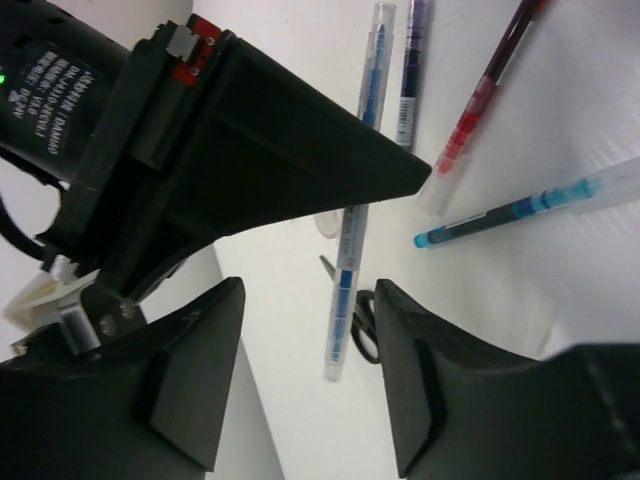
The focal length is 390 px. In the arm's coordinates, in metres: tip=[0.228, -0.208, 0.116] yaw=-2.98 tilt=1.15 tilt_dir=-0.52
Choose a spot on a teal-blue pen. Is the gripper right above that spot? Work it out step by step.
Teal-blue pen: pixel (381, 37)
Where the gripper would land: (349, 278)
Error right in the image ≈ 0.001 m
Error up in the image ≈ 0.090 m
Image right, in the arm's axes = (cos(yaw), sin(yaw)) = (cos(-2.98), sin(-2.98)) = (-0.987, -0.161)
Image up, in the arm's axes = (-sin(yaw), cos(yaw)) = (0.161, -0.987)
Move = error right * image right + error up * image up = 0.001 * (-0.987, -0.161) + 0.090 * (0.161, -0.987) = (0.014, -0.089) m
New position = tip + move = (0.228, -0.208) + (0.014, -0.089) = (0.242, -0.297) m
Distance to move = sqrt(0.014^2 + (-0.089)^2) = 0.090 m
Lined up (within 0.02 m)? 0.090 >= 0.02, so no
